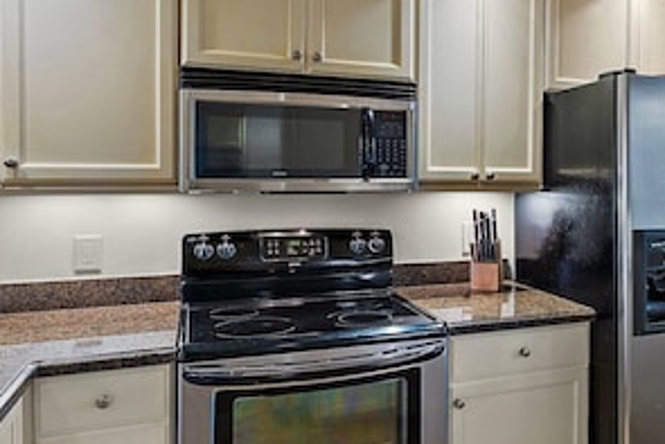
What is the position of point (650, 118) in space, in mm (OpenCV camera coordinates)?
(1104, -359, 2135)

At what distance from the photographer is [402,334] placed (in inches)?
83.3

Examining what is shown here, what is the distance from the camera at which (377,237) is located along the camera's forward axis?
261 cm

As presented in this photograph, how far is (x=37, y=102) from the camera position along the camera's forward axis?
2.22 metres

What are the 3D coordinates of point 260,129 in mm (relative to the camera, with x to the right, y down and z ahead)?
(-229, -319, 2332)

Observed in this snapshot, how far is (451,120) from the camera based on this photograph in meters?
2.54

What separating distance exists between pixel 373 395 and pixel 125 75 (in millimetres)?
1285

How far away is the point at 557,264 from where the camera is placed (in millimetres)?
2565

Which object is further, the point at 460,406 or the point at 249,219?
the point at 249,219

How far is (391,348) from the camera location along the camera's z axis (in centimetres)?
210

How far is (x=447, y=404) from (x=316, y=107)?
111 cm

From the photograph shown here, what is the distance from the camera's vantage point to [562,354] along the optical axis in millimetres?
2343

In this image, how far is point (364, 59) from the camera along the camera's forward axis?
2.42 m

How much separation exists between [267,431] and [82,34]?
134cm

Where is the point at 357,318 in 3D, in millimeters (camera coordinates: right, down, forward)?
(97, 319, 2267)

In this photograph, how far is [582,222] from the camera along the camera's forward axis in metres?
2.39

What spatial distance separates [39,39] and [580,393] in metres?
2.15

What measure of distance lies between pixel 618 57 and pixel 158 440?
7.40 ft

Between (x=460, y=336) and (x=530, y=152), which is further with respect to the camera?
(x=530, y=152)

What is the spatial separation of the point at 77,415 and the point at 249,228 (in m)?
0.92
